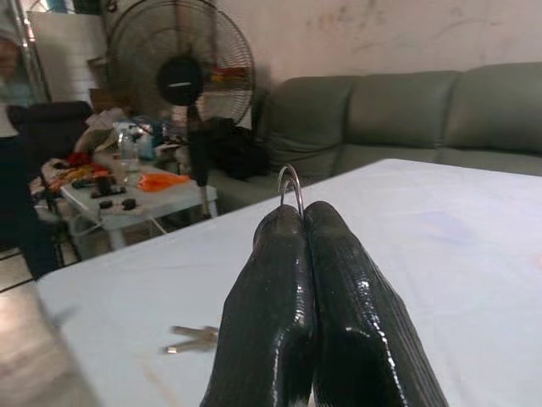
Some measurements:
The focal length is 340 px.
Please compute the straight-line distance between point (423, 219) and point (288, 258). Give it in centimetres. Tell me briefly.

~45.7 centimeters

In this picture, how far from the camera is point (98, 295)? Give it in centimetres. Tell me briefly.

Looks like 32.4 centimeters.

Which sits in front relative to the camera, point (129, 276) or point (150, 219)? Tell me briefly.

Point (129, 276) is nearer the lens.

